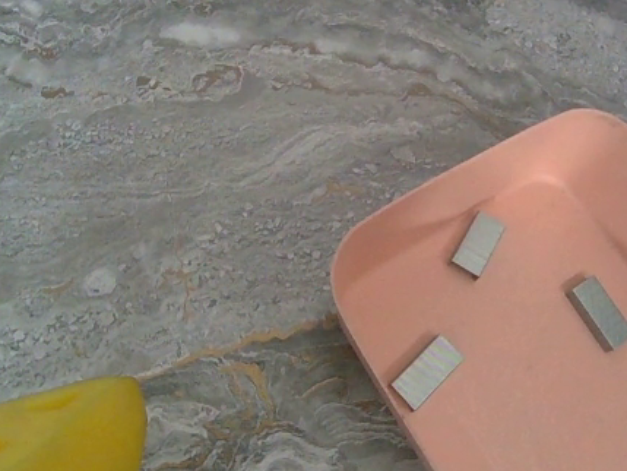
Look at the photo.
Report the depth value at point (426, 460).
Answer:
187 millimeters
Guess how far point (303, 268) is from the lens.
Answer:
219 millimeters
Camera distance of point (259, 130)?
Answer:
238 millimeters
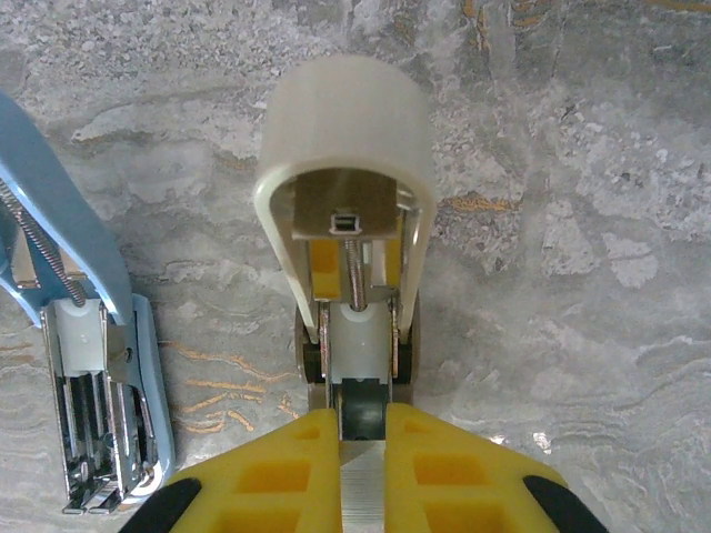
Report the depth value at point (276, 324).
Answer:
119 millimeters
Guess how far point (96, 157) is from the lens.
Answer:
117 millimeters
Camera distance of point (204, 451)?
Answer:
124 millimeters
